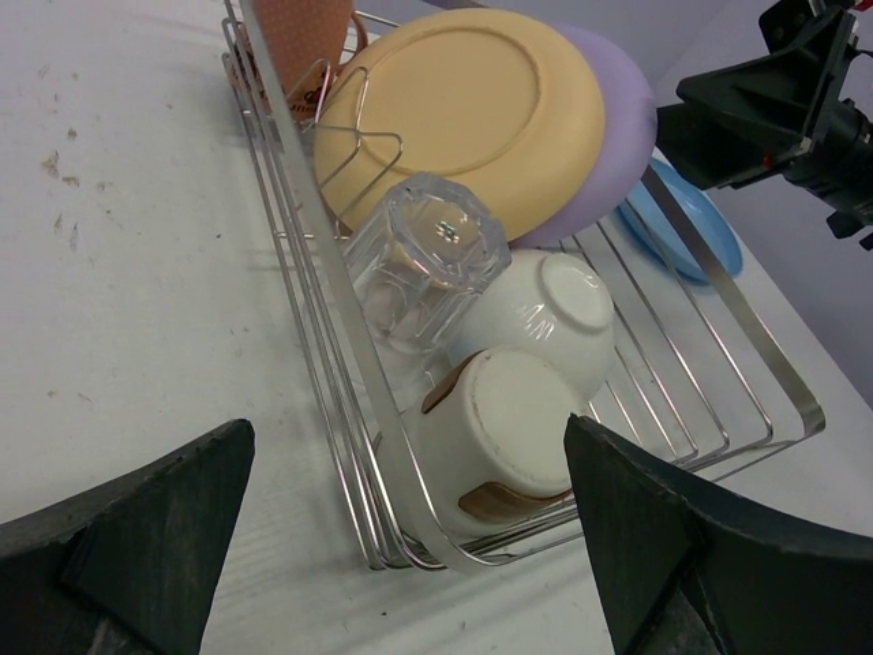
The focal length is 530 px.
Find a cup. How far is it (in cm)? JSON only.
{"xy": [486, 433], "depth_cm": 19.8}
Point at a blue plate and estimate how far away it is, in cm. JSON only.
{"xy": [704, 214], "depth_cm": 69.4}
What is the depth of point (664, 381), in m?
0.468
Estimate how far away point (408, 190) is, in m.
0.241
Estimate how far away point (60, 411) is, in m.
0.232
